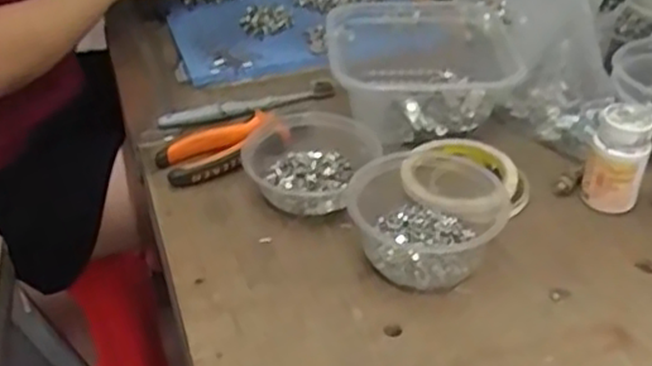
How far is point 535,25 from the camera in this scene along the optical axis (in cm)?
68.8

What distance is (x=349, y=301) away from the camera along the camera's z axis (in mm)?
549

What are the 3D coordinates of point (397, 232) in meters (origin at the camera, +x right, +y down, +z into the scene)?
(0.056, 0.039, 0.590)

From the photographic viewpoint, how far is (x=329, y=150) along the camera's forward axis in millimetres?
670

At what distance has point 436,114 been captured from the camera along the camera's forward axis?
27.05 inches

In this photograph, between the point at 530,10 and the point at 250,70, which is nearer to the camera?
the point at 530,10

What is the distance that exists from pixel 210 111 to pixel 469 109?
0.244m

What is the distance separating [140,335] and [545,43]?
2.829ft

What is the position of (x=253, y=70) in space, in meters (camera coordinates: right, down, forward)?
(-0.077, -0.120, 0.794)

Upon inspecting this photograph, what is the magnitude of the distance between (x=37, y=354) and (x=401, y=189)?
39.9 cm

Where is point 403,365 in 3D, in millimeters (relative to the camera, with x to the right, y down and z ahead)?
(51, 121, 501)

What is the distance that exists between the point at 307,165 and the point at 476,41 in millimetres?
252

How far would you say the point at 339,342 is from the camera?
0.521m

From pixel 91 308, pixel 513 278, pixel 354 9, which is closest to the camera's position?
pixel 513 278

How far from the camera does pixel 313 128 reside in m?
0.672

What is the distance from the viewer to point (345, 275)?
568mm

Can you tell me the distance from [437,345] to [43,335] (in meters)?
0.430

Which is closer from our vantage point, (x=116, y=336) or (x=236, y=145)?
(x=236, y=145)

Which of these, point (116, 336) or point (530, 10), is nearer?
point (530, 10)

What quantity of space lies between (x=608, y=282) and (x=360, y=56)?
0.379m

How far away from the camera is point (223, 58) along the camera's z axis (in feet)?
2.590

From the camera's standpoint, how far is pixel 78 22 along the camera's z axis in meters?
0.816

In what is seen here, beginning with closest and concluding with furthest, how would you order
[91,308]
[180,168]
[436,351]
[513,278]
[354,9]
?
[436,351] < [513,278] < [180,168] < [354,9] < [91,308]
